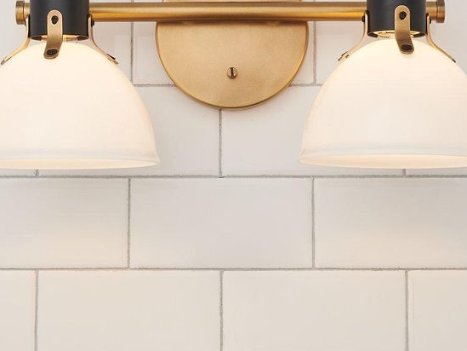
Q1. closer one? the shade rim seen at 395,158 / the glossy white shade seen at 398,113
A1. The glossy white shade.

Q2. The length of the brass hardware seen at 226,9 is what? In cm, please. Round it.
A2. 36 cm.

